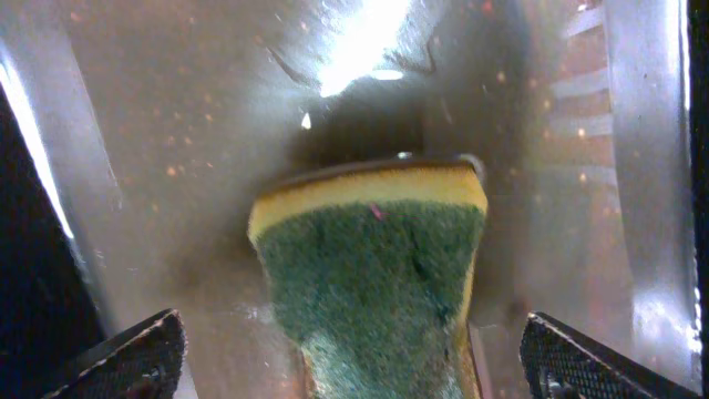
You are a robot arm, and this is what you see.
**Question:** what is distance of the point at <232, 125> to the camera
Use millimeters.
**Answer:** approx. 96 millimeters

**Question:** What is the distance between the point at <232, 125> and the green-and-yellow sponge at <371, 267>, measured point to point? Use millimeters.
**Answer:** approx. 52 millimeters

**Question:** Camera-to-point at <267, 84> range? Use millimeters.
**Answer:** approx. 93 millimeters

**Question:** distance from camera to the green-and-yellow sponge at <371, 267>? Use millimeters.
**Answer:** approx. 83 millimeters

**Question:** How far does the point at <557, 341> sit from the point at <661, 55>? Use millimeters.
**Answer:** approx. 74 millimeters

